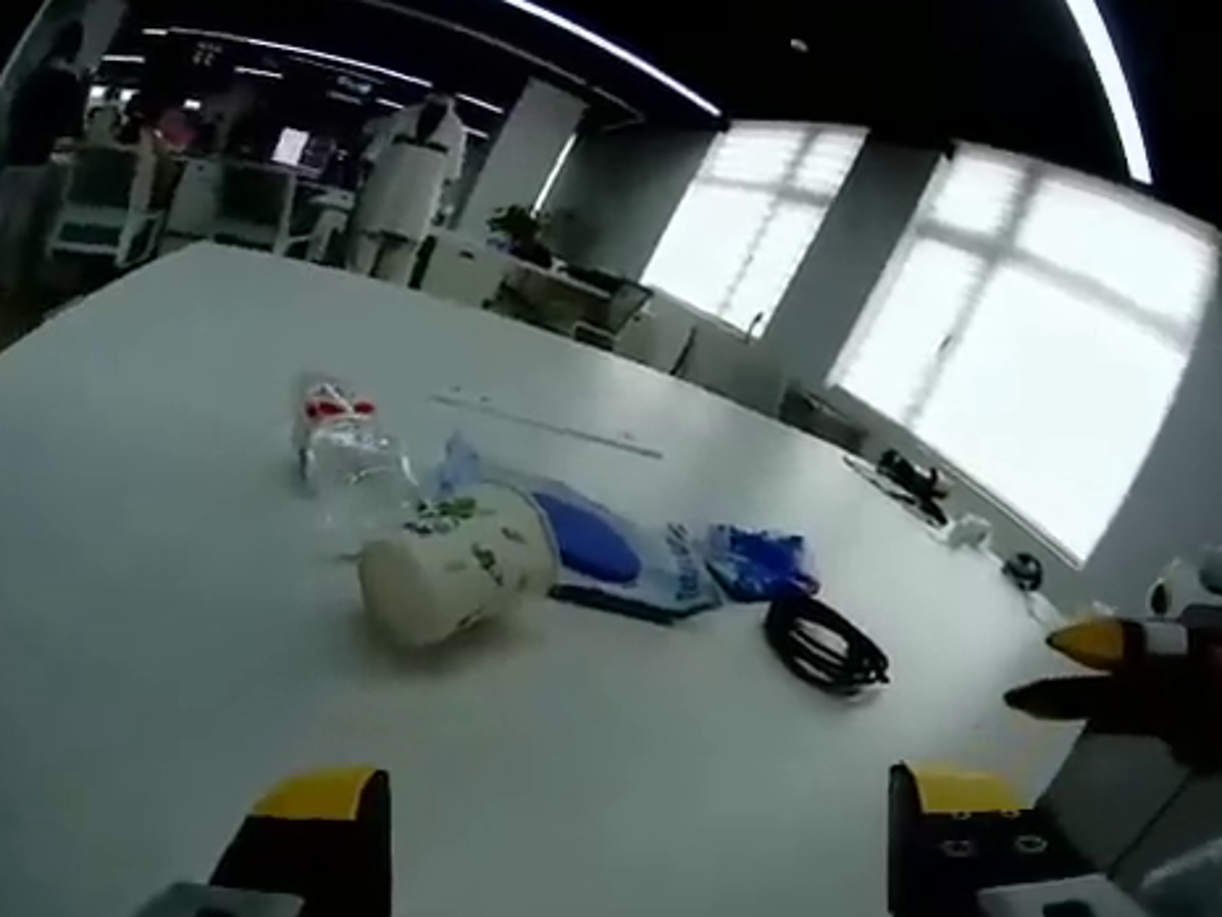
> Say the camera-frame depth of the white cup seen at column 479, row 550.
Approx. 24 centimetres.
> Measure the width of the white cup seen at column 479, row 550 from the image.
Approx. 6 centimetres.
